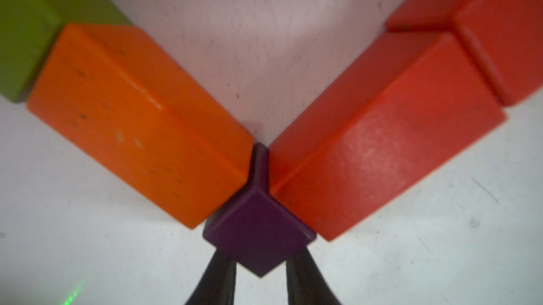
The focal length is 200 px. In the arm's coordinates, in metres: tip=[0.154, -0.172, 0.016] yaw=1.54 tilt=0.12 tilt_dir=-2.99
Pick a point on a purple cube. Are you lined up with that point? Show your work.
Purple cube: at (258, 232)
Spot straight below the gripper: (259, 236)
Gap right in the image ≈ 0.000 m
Gap up in the image ≈ 0.026 m
Image right, in the arm's axes = (cos(yaw), sin(yaw)) = (cos(1.54), sin(1.54)) = (0.031, 1.000)
Image up, in the arm's axes = (-sin(yaw), cos(yaw)) = (-1.000, 0.031)
Move = gap right * image right + gap up * image up = 0.000 * (0.031, 1.000) + 0.026 * (-1.000, 0.031) = (-0.026, 0.001) m
Target = tip + move = (0.154, -0.172) + (-0.026, 0.001) = (0.128, -0.171) m
Distance to move = sqrt((-0.026)^2 + 0.001^2) = 0.026 m
Lined up (within 0.02 m)? 0.026 >= 0.02, so no
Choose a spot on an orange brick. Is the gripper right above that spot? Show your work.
Orange brick: at (139, 120)
Spot straight below the gripper: (259, 236)
Gap right in the image ≈ -0.033 m
Gap up in the image ≈ 0.062 m
Image right, in the arm's axes = (cos(yaw), sin(yaw)) = (cos(1.54), sin(1.54)) = (0.031, 1.000)
Image up, in the arm's axes = (-sin(yaw), cos(yaw)) = (-1.000, 0.031)
Move = gap right * image right + gap up * image up = -0.033 * (0.031, 1.000) + 0.062 * (-1.000, 0.031) = (-0.063, -0.031) m
Target = tip + move = (0.154, -0.172) + (-0.063, -0.031) = (0.091, -0.203) m
Distance to move = sqrt((-0.063)^2 + (-0.031)^2) = 0.070 m
Lined up (within 0.02 m)? 0.070 >= 0.02, so no
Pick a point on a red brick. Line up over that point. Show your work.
Red brick: at (384, 139)
Spot straight below the gripper: (259, 236)
Gap right in the image ≈ 0.034 m
Gap up in the image ≈ 0.057 m
Image right, in the arm's axes = (cos(yaw), sin(yaw)) = (cos(1.54), sin(1.54)) = (0.031, 1.000)
Image up, in the arm's axes = (-sin(yaw), cos(yaw)) = (-1.000, 0.031)
Move = gap right * image right + gap up * image up = 0.034 * (0.031, 1.000) + 0.057 * (-1.000, 0.031) = (-0.056, 0.036) m
Target = tip + move = (0.154, -0.172) + (-0.056, 0.036) = (0.098, -0.136) m
Distance to move = sqrt((-0.056)^2 + 0.036^2) = 0.067 m
Lined up to begin with (within 0.02 m)? 0.067 >= 0.02, so no
